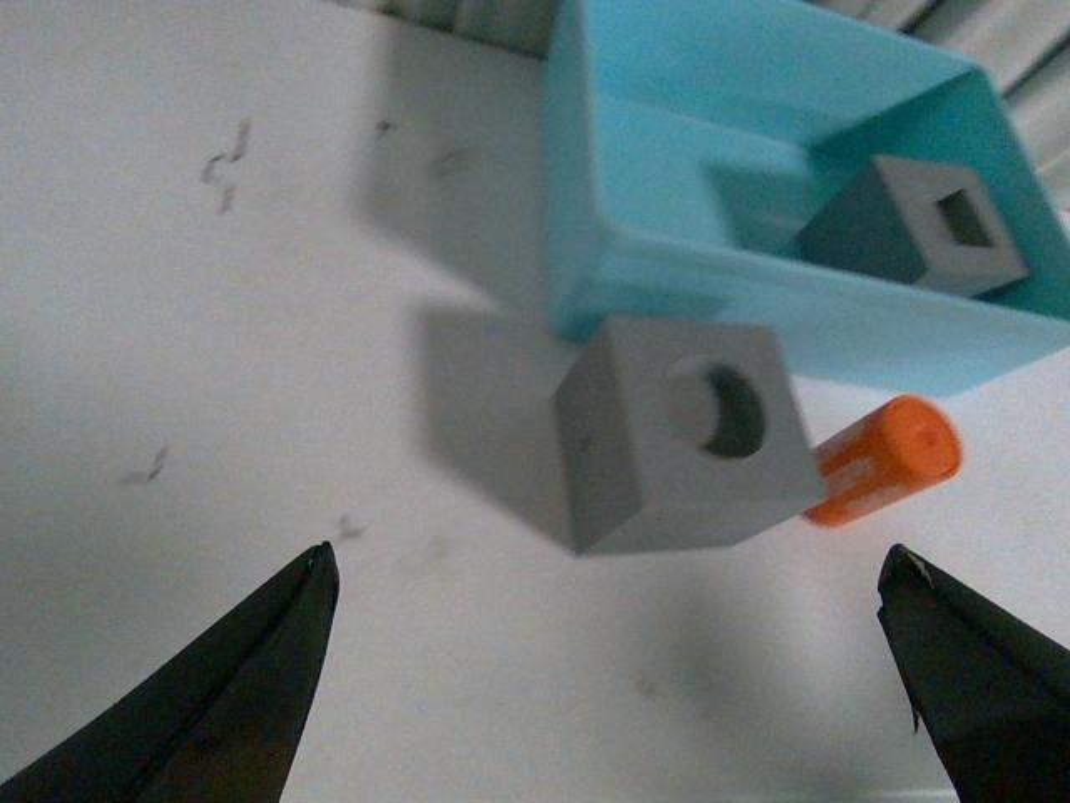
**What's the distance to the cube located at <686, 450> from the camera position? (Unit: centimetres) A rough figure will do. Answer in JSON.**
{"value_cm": 28}

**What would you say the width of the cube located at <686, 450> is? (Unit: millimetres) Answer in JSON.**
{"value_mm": 114}

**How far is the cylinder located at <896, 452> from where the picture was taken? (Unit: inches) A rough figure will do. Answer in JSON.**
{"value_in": 12}

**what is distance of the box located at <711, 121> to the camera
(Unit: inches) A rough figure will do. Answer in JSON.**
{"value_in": 20}

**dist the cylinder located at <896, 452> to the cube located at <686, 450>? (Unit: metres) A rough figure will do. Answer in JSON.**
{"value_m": 0.11}

